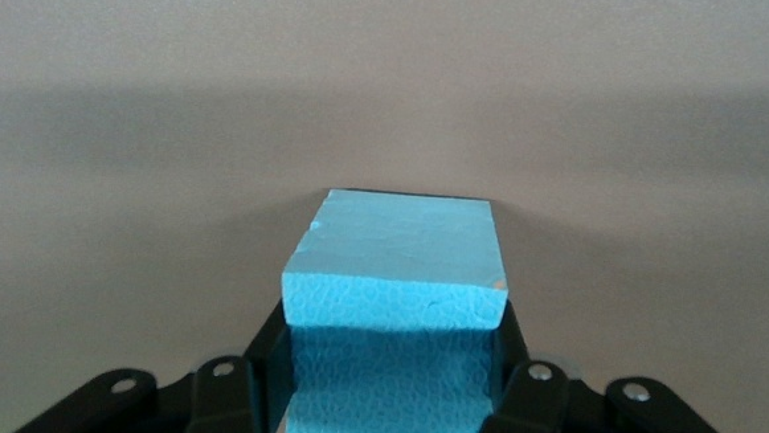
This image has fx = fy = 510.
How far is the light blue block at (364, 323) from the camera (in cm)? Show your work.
Actual size ~ 5.5 cm
Edges: (289, 323), (498, 323)
Size in pixels = 498 - 289 = 209 px
Depth = focal length * actual size / size in pixels = 510 * 5.5 / 209 = 13.4 cm
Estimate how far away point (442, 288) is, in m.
0.131
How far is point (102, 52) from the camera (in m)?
0.182
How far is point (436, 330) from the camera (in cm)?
13.4
